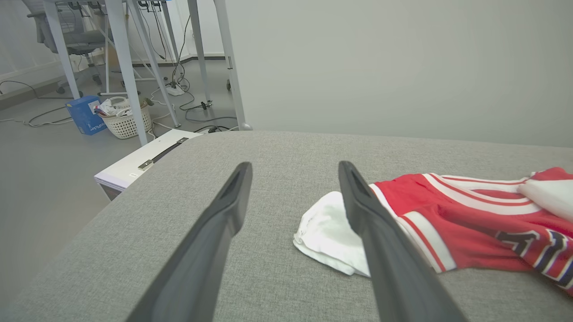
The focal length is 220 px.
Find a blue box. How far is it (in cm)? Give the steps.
Pixel: (88, 121)
Edges: (80, 98), (95, 132)
Size in pixels = √((95 - 80)² + (132 - 98)²) = 37 px
True size ≈ 20.5 cm
Depth = focal length × true size / size in pixels = 220 × 20.5 / 37 = 121.9 cm
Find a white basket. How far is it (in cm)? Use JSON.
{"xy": [122, 128], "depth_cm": 115.7}
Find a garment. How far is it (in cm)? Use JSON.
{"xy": [474, 226], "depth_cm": 17.8}
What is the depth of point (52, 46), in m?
1.62
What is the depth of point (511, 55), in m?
0.45
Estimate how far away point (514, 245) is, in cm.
17.4
